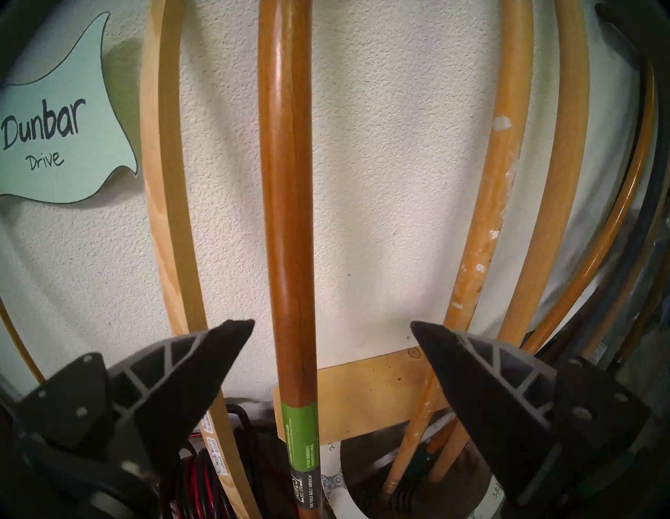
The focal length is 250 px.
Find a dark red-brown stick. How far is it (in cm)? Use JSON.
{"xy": [290, 217], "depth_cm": 14.7}
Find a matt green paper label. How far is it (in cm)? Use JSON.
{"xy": [299, 424], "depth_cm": 19.4}
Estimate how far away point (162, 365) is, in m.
0.07
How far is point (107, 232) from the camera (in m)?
0.24
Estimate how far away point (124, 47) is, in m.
0.15
